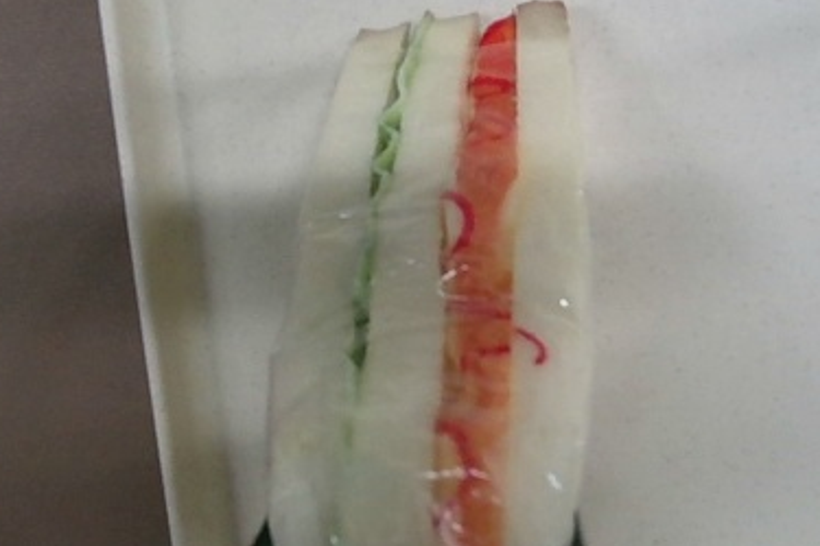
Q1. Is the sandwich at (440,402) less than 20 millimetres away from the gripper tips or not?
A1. no

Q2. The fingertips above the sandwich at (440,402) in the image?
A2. no

